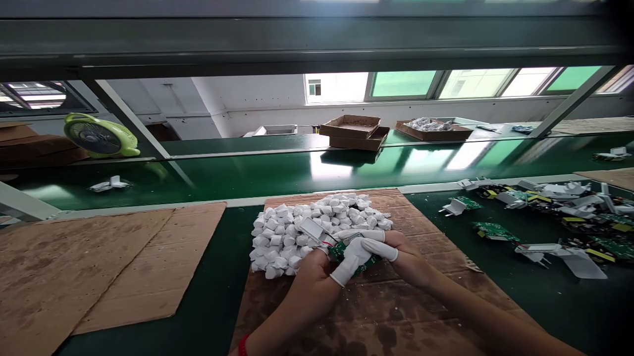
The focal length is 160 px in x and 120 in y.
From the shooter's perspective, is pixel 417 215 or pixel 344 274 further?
pixel 417 215

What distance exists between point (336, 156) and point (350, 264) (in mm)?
712

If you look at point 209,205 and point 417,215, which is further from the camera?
point 209,205

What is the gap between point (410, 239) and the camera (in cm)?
31.2

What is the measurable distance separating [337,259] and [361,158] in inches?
26.84

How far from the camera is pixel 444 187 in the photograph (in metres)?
0.474

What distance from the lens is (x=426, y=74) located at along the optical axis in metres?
1.875

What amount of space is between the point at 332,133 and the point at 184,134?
1796 millimetres

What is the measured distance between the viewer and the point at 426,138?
0.882 m

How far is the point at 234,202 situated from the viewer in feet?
1.432

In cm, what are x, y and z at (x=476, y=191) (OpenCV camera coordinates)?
(47.0, 5.7, 45.0)

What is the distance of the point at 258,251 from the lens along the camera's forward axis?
25.6 centimetres

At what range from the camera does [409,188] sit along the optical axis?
18.54 inches

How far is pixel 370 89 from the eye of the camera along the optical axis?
6.188 ft

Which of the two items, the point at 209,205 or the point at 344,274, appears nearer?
the point at 344,274

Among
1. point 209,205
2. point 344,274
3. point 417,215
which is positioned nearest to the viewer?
point 344,274

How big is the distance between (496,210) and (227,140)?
209.4cm

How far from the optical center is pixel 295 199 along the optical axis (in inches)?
17.05

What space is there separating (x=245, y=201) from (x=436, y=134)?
3.465ft

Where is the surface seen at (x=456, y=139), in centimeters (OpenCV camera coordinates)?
(79.9, -28.2, 87.3)

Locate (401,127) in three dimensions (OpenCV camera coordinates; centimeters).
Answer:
(60.5, -45.3, 107.7)

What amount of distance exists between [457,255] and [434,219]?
0.101 m

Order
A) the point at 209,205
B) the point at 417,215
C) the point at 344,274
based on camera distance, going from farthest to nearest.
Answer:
the point at 209,205 > the point at 417,215 > the point at 344,274
